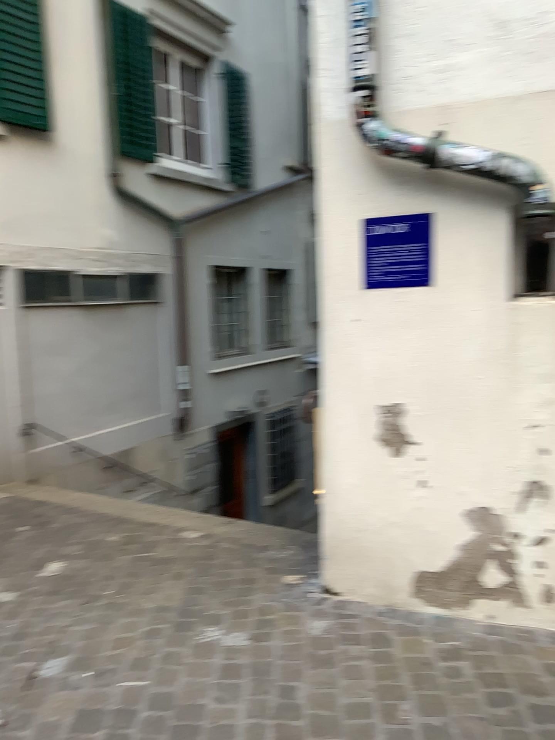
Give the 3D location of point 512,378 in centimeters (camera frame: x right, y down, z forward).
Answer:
(89, 6, 233)

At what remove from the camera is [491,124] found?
2.28 m

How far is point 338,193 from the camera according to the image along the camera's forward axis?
2.51 metres

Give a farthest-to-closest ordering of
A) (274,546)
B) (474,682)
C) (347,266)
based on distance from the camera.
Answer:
(274,546), (347,266), (474,682)

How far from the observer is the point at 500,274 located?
2.31 m

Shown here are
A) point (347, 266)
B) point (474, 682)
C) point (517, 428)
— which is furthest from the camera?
point (347, 266)

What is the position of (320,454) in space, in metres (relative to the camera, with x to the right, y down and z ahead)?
(0.19, 0.40, 2.68)

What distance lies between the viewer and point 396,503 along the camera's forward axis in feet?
8.31

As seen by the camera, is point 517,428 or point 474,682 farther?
point 517,428

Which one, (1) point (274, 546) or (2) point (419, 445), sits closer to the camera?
(2) point (419, 445)

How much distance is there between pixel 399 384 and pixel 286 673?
115 centimetres

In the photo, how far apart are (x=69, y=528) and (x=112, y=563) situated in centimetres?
69

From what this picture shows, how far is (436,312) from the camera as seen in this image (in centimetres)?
242

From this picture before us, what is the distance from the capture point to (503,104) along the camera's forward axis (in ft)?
7.41

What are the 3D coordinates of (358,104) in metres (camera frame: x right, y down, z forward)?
(0.33, -1.02, 2.45)

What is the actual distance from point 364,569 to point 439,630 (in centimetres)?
38

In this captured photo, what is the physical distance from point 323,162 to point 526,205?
31.7 inches

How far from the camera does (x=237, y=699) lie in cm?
200

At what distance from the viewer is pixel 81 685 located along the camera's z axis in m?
2.06

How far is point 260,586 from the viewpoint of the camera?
9.06 ft

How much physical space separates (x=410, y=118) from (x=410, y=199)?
308 mm

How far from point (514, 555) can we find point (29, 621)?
1.93 metres
